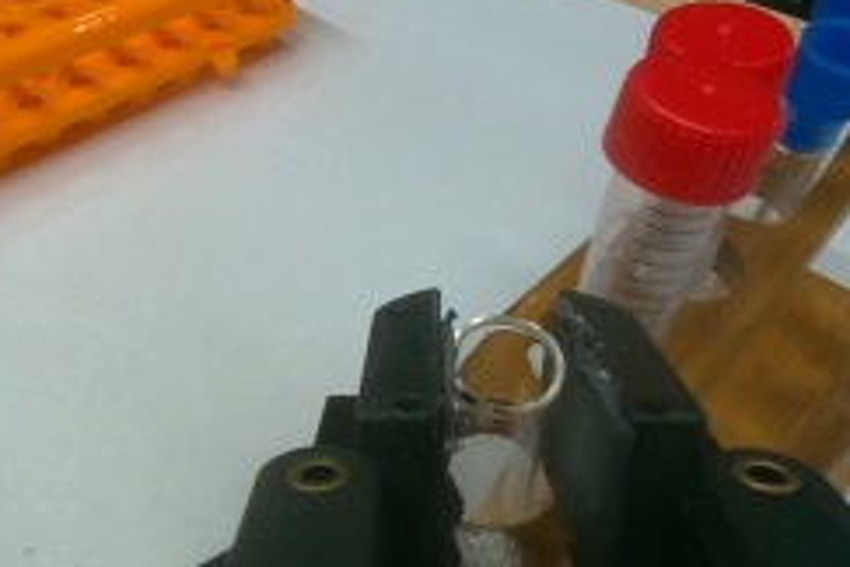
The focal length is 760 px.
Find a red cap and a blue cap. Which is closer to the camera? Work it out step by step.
Red cap: at (697, 117), depth ≈ 9.3 cm
Blue cap: at (848, 54), depth ≈ 13.1 cm
Compare the depths: 9.3 < 13.1
Answer: red cap
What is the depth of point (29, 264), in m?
0.26
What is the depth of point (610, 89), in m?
0.35
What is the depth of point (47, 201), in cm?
28.7
